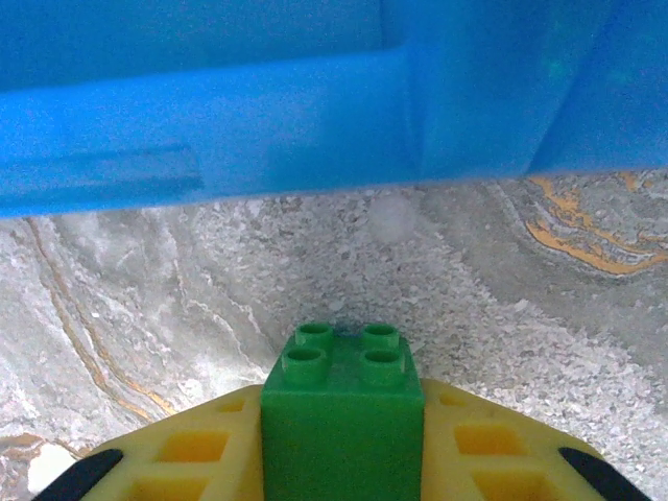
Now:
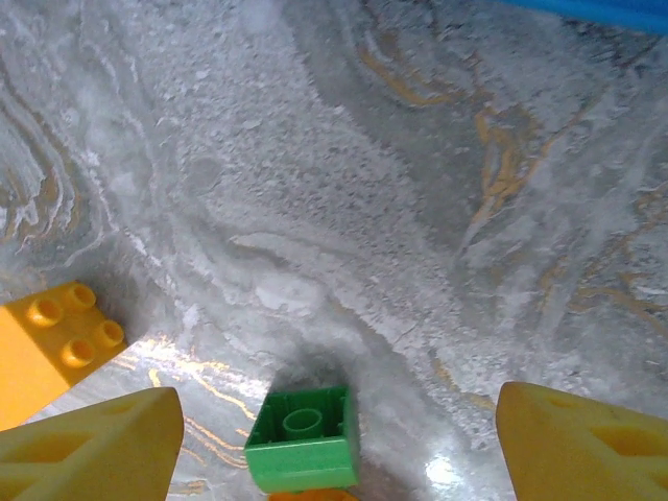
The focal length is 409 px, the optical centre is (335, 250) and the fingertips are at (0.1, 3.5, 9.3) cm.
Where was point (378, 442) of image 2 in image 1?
out of view
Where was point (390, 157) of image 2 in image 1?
[603, 345]
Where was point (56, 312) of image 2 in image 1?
out of view
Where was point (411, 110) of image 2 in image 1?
[618, 282]
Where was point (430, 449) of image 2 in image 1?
out of view
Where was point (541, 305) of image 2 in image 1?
out of view
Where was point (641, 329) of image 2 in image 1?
out of view
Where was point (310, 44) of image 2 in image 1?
[465, 237]
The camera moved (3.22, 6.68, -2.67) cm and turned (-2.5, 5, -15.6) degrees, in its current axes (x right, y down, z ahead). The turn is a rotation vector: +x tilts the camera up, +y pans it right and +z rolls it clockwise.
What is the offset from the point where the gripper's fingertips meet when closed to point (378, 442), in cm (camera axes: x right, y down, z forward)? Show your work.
Same point in image 1: out of view, so can't triangulate
Depth ≈ 15.2 cm
Right of the camera = (x - centre x) · depth / focal length = (378 - 335) · 15.2 / 409 = 1.6 cm
Down from the camera = (y - centre y) · depth / focal length = (442 - 250) · 15.2 / 409 = 7.1 cm
From the fingertips = (right, down, depth) - fingertips = (1.6, 7.1, 15.2) - (0.1, 3.5, 9.3) = (1.5, 3.6, 5.9) cm
Between the fingers? no
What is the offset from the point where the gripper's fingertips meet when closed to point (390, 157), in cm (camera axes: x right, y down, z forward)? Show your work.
Same point in image 1: (603, 345)
Lens distortion: small
Without the rotation = (603, 345) rotated by (2.5, -5, 15.6) degrees = (522, 382)
Shift in y = 382 - 157 = 225 px
Pixels from centre = 382 - 250 = 132 px
Depth = (focal length · move down - pixels from centre · move ahead) / shift = (409 · 6.68 - 132 · (-2.67)) / 225 = (2732.12 - (-352.44)) / 225 = 3084.56 / 225 = 13.7 cm
Right of the camera = (x - centre x) · depth / focal length = (390 - 335) · 13.7 / 409 = 1.8 cm
Down from the camera = (y - centre y) · depth / focal length = (157 - 250) · 13.7 / 409 = -3.1 cm
From the fingertips = (right, down, depth) - fingertips = (1.8, -3.1, 13.7) - (0.1, 3.5, 9.3) = (1.7, -6.6, 4.4) cm
Between the fingers? no
